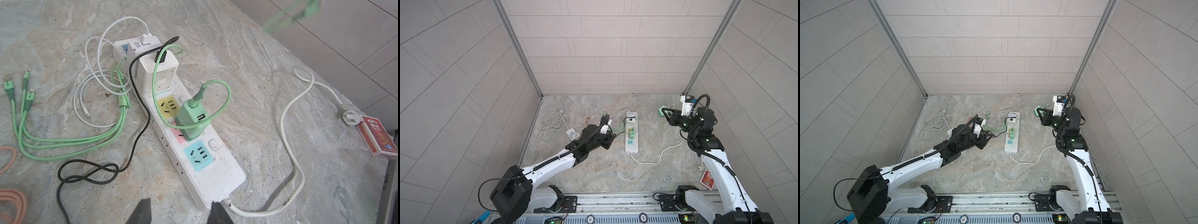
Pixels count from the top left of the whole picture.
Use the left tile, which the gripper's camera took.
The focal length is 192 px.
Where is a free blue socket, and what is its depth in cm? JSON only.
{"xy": [199, 155], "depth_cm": 27.6}
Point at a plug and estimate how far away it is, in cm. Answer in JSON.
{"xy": [351, 119], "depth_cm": 44.4}
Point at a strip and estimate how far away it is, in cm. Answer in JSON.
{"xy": [211, 177], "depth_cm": 26.3}
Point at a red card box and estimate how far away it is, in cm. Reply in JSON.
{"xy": [378, 135], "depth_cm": 43.0}
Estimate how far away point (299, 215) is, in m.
0.299
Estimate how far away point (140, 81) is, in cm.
29.2
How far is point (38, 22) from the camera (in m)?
0.375
